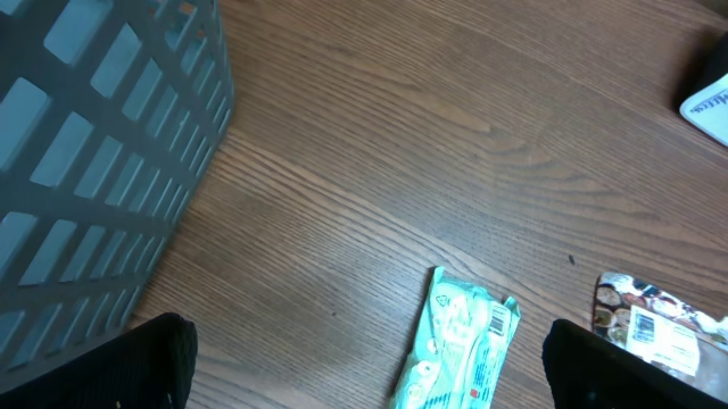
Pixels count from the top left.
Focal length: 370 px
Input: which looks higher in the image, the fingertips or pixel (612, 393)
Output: In the image, the fingertips appear higher than pixel (612, 393).
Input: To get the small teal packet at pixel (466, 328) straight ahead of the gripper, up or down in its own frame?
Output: You'd move down.
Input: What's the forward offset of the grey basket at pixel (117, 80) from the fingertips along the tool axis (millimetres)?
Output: Roughly 74 mm.
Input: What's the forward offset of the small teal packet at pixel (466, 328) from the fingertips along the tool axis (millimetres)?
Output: Roughly 149 mm.
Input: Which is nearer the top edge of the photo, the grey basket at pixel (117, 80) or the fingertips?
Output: The grey basket at pixel (117, 80) is nearer the top of the photo than the fingertips.
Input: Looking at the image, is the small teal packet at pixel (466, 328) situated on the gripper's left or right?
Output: Confirmed: right.
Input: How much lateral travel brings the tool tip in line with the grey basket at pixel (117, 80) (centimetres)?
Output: It's 9.3 cm left.
